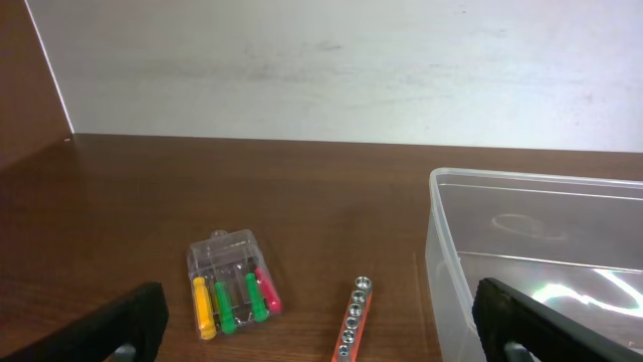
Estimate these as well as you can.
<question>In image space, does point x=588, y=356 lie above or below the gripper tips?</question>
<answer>Below</answer>
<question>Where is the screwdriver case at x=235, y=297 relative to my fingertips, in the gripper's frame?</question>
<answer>0.080 m to the left, then 0.156 m down, then 0.153 m forward</answer>
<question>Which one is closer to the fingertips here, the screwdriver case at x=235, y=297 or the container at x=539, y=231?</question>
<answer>The screwdriver case</answer>
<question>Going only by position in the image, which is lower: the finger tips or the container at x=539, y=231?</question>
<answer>The finger tips</answer>
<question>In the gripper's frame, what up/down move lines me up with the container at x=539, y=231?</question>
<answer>0.119 m down</answer>
